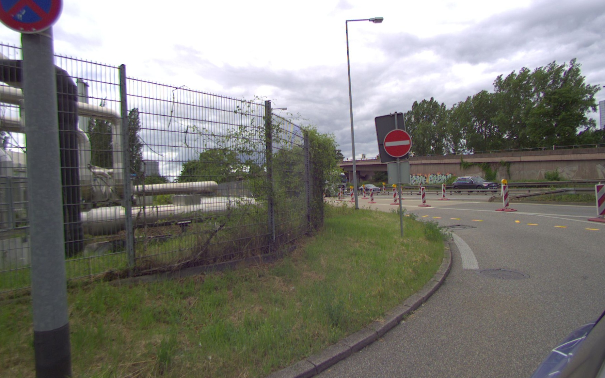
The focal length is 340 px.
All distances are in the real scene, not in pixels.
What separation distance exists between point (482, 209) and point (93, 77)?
18305 mm

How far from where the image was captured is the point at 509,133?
70.6 m

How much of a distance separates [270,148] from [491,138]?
256ft

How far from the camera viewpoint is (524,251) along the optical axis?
8.08m

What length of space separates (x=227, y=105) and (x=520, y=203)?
1943 centimetres

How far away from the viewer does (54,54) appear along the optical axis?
87.8 inches

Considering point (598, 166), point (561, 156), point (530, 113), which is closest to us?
point (598, 166)

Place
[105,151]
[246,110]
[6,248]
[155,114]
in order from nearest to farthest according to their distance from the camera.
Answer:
[105,151] < [155,114] < [246,110] < [6,248]

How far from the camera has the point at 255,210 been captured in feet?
21.4

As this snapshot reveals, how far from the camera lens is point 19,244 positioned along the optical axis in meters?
7.02

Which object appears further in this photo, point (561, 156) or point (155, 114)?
point (561, 156)

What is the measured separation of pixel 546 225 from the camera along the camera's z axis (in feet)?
38.0

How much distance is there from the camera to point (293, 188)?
23.4ft

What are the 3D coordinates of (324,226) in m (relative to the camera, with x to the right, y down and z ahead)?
(0.69, 1.12, 10.63)

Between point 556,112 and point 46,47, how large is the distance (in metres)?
63.6

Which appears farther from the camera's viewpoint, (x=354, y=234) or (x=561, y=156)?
(x=561, y=156)

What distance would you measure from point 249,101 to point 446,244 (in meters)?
6.17

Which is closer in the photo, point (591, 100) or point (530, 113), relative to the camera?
point (591, 100)

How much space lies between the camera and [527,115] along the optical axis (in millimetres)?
58045

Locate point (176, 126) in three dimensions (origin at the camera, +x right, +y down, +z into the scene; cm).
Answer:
(-175, -83, 460)

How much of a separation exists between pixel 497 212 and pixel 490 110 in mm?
60811

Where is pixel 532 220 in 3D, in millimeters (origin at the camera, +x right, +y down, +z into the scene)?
(8658, 1147, 13081)

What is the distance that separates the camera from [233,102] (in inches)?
211
